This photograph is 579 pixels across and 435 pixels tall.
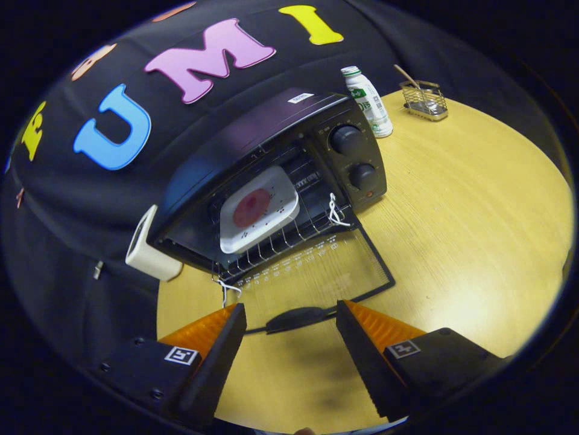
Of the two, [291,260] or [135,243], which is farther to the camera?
[135,243]

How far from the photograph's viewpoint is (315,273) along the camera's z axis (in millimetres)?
279

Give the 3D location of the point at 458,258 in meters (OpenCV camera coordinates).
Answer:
(0.209, 0.055, 0.173)

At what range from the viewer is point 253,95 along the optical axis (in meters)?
0.520

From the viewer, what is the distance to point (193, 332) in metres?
0.089

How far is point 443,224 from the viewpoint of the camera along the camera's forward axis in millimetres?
209

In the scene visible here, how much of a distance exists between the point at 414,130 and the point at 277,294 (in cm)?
47.0

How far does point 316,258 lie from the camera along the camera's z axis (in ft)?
0.968

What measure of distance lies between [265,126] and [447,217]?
0.272 metres

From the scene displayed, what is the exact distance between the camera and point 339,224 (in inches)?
9.69

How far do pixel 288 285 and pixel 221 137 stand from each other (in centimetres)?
29.4

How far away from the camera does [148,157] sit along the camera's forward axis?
1.767ft

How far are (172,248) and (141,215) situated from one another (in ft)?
2.017

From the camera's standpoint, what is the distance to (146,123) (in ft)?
1.486

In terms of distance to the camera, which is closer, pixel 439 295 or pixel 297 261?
pixel 439 295

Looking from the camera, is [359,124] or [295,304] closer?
[359,124]

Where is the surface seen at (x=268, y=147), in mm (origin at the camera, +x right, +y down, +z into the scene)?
(-20, -76, 177)

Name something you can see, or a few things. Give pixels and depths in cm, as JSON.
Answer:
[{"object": "door handle", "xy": [297, 318], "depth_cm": 24.3}, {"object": "toaster oven", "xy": [236, 145], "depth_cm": 21.1}]
